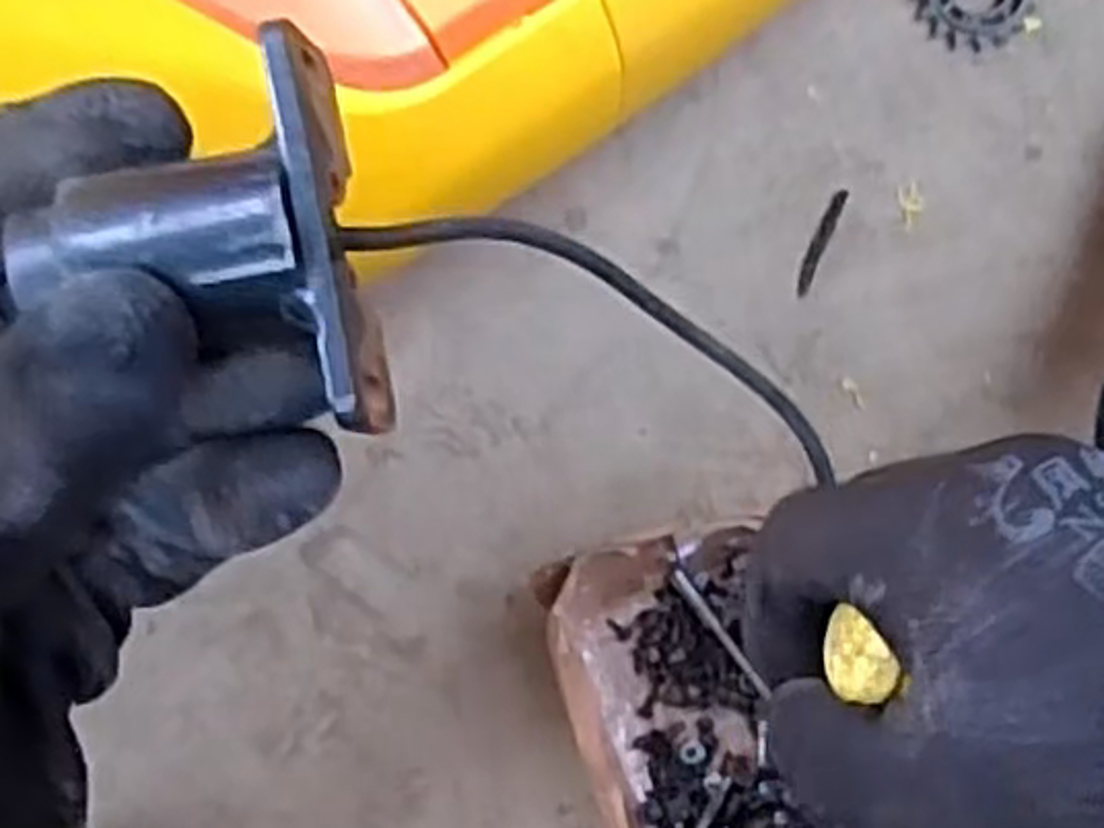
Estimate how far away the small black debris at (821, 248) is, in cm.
69.4
